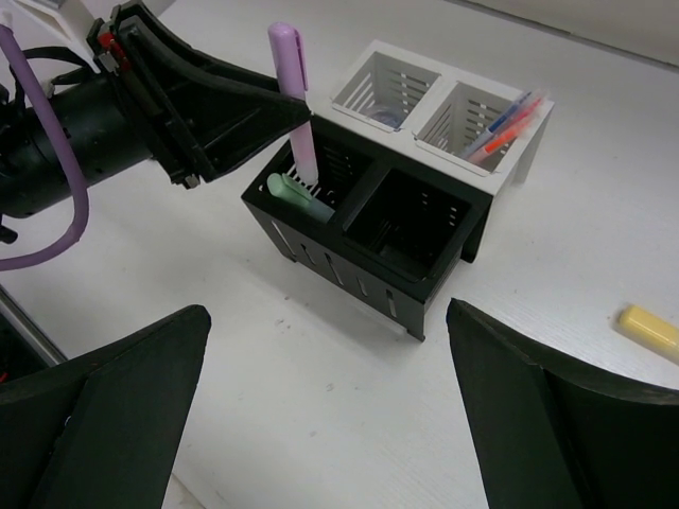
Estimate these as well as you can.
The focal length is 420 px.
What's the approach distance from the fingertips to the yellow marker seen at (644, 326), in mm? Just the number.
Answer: 110
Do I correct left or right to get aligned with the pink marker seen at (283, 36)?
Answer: left
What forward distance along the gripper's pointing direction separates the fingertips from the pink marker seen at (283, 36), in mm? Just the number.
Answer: 192
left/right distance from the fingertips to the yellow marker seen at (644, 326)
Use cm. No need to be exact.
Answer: right 28
